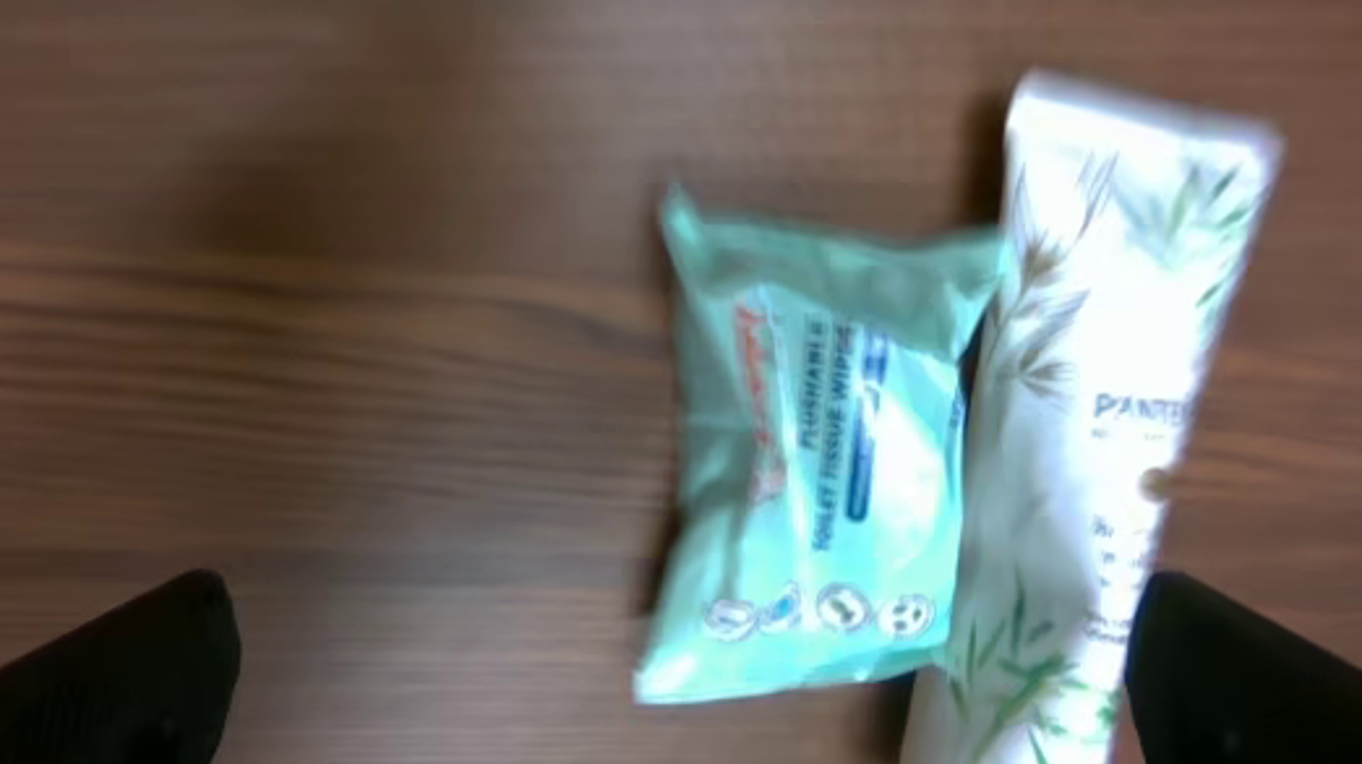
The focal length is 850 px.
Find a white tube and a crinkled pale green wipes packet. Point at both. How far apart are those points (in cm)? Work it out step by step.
White tube: at (1141, 173), depth ≈ 19.5 cm
Crinkled pale green wipes packet: at (828, 319), depth ≈ 18.0 cm
Gap in the image plane ≈ 8.3 cm
Depth gap = 19.5 − 18.0 = 1.5 cm
Total distance = √(gap in the image plane² + depth gap²) = √(8.3² + 1.5²) = 8.4 cm
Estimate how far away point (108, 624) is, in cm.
7.9
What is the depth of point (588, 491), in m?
0.217
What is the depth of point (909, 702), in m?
0.254
